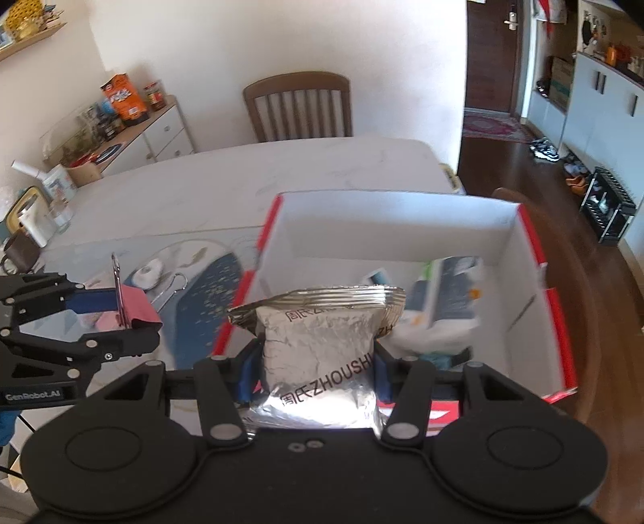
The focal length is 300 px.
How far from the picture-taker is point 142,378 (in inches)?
3.01

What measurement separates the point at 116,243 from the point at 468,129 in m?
2.45

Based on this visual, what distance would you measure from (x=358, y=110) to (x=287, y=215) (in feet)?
3.22

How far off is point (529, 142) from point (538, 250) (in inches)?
93.98

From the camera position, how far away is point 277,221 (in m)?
0.30

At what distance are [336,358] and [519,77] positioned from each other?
9.768 ft

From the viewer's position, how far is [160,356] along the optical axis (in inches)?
12.81

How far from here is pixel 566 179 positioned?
1.43 m

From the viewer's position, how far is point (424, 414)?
0.208 feet

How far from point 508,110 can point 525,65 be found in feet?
1.73

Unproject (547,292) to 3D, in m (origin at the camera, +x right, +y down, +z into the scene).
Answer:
(0.190, 0.013, 0.199)

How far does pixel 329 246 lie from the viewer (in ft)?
1.20

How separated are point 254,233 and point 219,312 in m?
0.14

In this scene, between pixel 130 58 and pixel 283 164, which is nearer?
pixel 283 164

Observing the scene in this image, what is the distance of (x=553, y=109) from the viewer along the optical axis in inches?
58.75

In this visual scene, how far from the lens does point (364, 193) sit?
11.87 inches

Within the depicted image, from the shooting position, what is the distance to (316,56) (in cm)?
91.8

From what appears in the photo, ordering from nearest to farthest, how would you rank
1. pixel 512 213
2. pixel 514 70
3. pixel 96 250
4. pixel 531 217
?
pixel 512 213 → pixel 531 217 → pixel 96 250 → pixel 514 70

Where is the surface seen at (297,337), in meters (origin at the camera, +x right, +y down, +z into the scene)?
(-0.009, 0.023, 0.115)

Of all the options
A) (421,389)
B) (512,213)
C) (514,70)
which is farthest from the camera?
(514,70)

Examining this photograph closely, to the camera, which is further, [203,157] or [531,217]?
[203,157]

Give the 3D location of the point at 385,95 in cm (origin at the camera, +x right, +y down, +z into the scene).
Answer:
(25.5, -72.2, 102.0)

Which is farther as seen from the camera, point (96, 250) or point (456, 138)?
point (456, 138)
